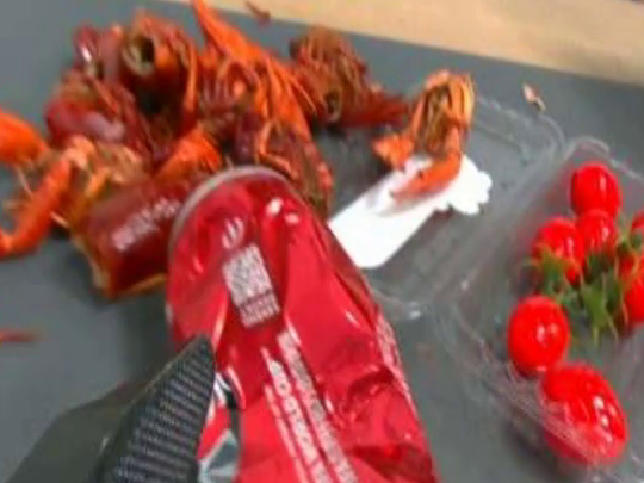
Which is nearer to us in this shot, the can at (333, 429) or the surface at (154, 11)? The can at (333, 429).
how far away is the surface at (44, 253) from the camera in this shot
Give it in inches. Approximately 9.6 inches.
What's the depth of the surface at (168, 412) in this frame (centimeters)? Approximately 10.2 centimeters.
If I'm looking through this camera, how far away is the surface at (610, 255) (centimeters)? Approximately 27.4 centimeters.
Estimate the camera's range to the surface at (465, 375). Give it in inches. Approximately 9.1 inches.
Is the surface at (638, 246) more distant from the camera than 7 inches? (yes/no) Yes.
